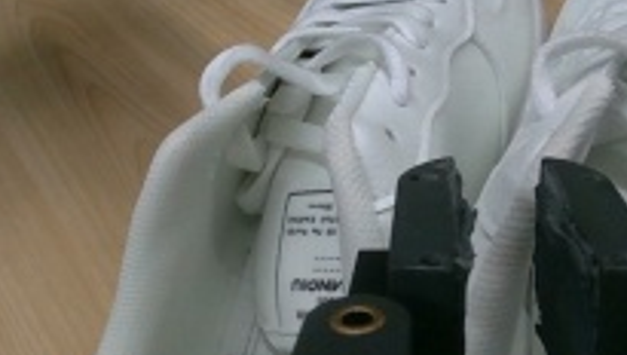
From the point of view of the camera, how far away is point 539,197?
0.10 meters

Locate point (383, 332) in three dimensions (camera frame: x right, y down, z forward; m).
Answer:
(0.007, 0.016, 0.069)

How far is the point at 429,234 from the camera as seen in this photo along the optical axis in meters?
0.08

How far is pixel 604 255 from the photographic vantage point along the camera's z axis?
0.236ft

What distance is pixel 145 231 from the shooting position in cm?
15.3

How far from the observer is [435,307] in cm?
7.6

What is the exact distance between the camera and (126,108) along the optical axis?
344 mm

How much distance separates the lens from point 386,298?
78mm

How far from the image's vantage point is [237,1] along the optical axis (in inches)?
14.37

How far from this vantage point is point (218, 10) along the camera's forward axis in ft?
1.20

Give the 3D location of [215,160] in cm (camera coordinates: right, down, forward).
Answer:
(-2.1, -0.4, 16.1)

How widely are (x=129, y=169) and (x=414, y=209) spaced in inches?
9.70

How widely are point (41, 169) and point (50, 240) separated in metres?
0.05

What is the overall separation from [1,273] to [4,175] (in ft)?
0.19

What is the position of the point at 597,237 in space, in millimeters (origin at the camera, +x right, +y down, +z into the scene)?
(34, 7, 76)

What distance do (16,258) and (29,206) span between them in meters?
0.03
